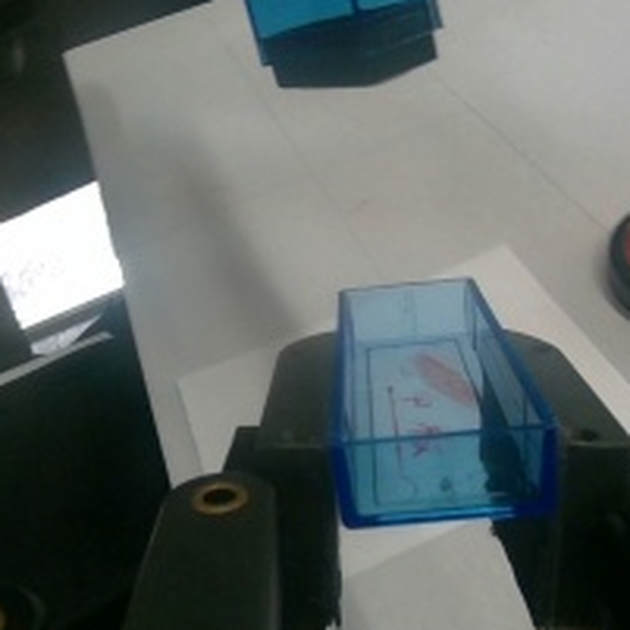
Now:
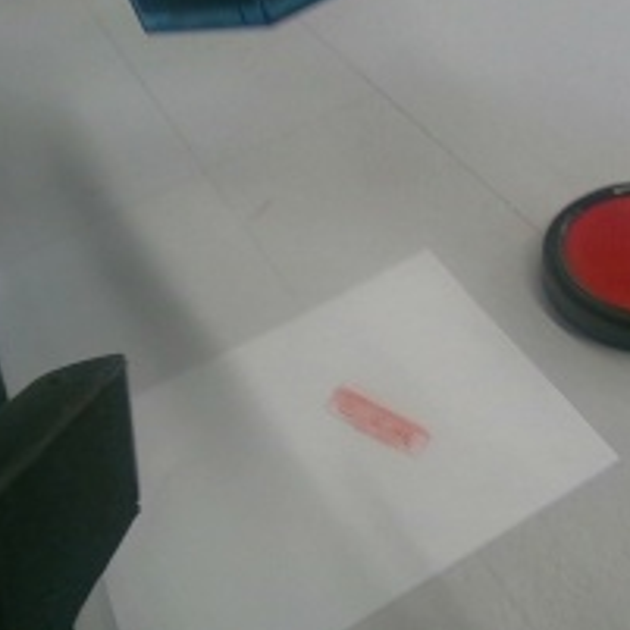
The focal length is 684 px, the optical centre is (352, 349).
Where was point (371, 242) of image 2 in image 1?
[454, 237]
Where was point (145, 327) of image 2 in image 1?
[254, 299]
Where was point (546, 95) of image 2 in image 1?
[626, 114]
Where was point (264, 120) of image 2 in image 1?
[366, 132]
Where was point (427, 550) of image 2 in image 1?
hidden
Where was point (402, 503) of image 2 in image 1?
hidden
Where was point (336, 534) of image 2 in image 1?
hidden
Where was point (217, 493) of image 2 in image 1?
hidden
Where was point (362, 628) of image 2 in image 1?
[423, 550]
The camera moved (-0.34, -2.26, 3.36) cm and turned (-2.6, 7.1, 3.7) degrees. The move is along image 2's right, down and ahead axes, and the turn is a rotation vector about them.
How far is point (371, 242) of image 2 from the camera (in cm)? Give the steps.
Match in image 1: (454, 237)
Lens distortion: small
Corrected for the turn = (454, 237) rotated by (2.6, -7.1, -3.7) degrees = (361, 203)
Shift in y = 203 - 242 = -39 px
Pixels from centre = 203 - 349 = -146 px
Depth = (focal length · move down - pixels from centre · move ahead) / shift = (684 · (-2.26) - (-146) · 3.36) / (-39) = (-1545.84 - (-490.56)) / (-39) = -1055.28 / (-39) = 27.1 cm
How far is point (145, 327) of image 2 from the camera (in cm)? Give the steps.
Match in image 1: (254, 299)
Lens distortion: small
Corrected for the turn = (254, 299) rotated by (2.6, -7.1, -3.7) degrees = (161, 275)
Shift in y = 275 - 327 = -52 px
Pixels from centre = 275 - 349 = -74 px
Depth = (focal length · move down - pixels from centre · move ahead) / shift = (684 · (-2.26) - (-74) · 3.36) / (-52) = (-1545.84 - (-248.64)) / (-52) = -1297.2 / (-52) = 24.9 cm
